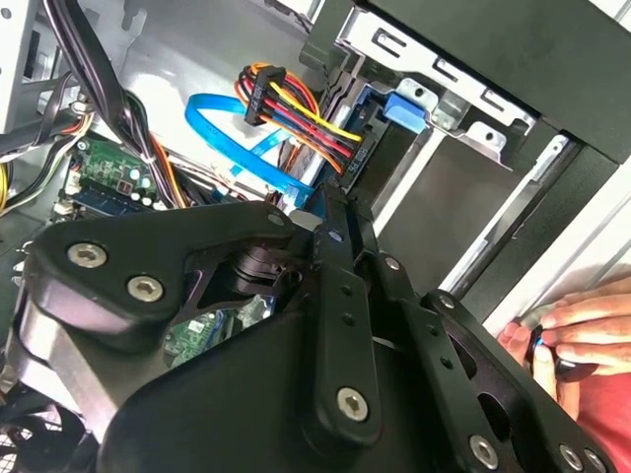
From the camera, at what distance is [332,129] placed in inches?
6.30

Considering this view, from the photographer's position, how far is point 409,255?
269 millimetres

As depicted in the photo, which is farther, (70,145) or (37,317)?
(70,145)

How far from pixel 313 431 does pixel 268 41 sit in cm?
28.6

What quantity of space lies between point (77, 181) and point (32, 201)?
56mm

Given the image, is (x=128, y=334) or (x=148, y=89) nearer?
(x=128, y=334)

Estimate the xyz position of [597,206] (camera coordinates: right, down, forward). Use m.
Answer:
(0.261, -0.026, 0.354)

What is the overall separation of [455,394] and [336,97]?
0.555ft

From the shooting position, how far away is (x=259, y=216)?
10.8cm

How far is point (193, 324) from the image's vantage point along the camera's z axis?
1.225 ft

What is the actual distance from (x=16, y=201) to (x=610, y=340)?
510 millimetres

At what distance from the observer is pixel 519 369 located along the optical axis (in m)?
0.100

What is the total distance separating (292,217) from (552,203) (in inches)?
4.30

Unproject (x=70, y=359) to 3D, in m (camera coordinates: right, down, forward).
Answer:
(-0.041, 0.021, 0.065)

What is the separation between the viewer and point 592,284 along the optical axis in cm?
39.2

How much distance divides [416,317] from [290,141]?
0.576ft

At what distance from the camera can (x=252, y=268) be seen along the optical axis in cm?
11.0

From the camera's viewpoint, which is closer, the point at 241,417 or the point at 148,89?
the point at 241,417

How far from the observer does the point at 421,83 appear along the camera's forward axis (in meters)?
0.151

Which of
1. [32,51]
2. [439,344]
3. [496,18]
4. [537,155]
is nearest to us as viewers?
[439,344]

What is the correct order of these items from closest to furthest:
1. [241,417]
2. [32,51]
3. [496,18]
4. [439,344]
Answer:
[241,417]
[439,344]
[496,18]
[32,51]

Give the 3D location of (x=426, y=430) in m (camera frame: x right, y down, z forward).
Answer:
(0.021, 0.036, 0.072)

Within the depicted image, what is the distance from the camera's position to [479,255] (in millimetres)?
175
